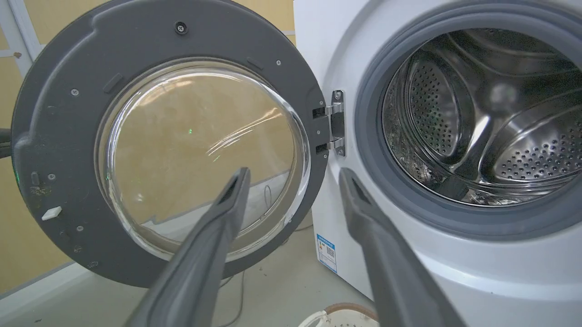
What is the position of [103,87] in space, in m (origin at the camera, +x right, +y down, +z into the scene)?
(-0.237, -0.096, 0.273)

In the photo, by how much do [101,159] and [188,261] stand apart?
32.4 centimetres

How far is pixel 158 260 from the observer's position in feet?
1.151

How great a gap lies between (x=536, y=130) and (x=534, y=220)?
370 millimetres

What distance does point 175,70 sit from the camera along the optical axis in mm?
304

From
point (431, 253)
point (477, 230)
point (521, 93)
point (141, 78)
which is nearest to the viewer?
point (141, 78)

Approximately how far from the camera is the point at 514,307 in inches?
12.04

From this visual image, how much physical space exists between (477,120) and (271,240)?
2.011ft

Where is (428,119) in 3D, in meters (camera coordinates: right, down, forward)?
(0.425, -0.135, 0.677)

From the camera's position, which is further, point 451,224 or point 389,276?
point 451,224

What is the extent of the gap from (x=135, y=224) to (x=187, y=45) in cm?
26.9

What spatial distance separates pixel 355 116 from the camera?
1.415 ft

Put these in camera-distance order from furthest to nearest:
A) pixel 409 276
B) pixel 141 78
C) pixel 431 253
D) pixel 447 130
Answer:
pixel 447 130, pixel 431 253, pixel 141 78, pixel 409 276

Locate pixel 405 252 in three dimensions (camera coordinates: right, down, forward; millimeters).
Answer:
(36, 28, 69)

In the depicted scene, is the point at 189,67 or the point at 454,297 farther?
the point at 454,297

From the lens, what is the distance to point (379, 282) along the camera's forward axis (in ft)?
0.224

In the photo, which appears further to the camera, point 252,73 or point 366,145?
point 366,145

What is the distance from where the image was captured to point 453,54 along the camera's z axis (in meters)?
0.569

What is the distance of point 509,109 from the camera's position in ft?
1.711

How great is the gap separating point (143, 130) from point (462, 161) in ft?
2.560

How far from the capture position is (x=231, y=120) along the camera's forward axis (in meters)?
0.353

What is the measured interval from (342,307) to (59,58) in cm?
59.6

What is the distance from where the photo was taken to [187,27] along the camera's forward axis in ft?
0.951
